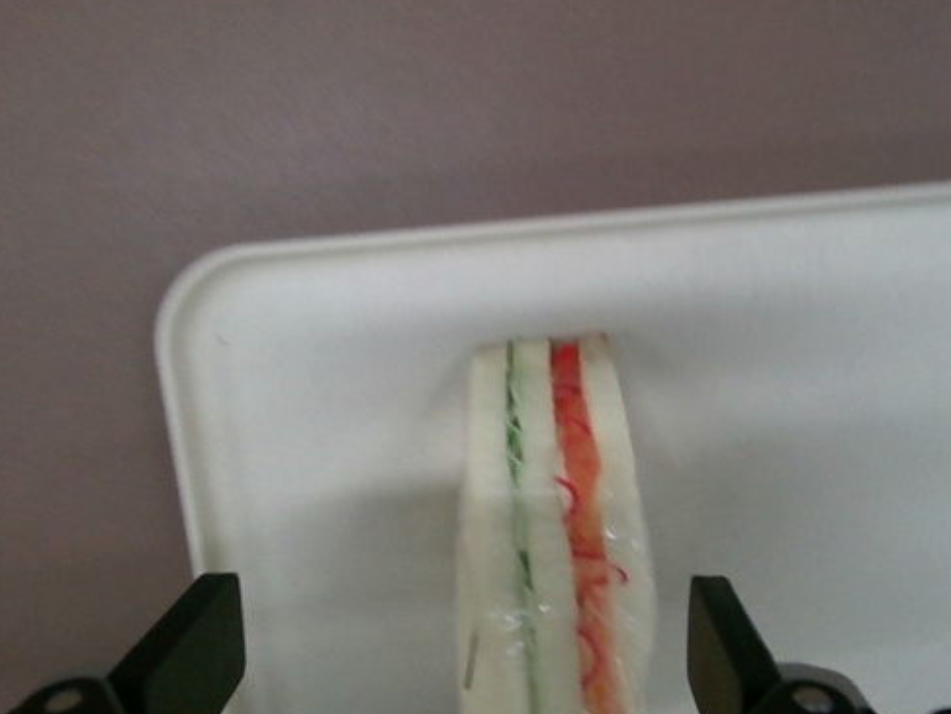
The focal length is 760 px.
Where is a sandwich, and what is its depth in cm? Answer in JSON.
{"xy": [554, 548], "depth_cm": 22.1}
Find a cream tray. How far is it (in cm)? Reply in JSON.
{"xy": [875, 374], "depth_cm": 28.3}
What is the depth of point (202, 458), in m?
0.266
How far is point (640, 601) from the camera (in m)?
0.217
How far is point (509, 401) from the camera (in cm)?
25.5
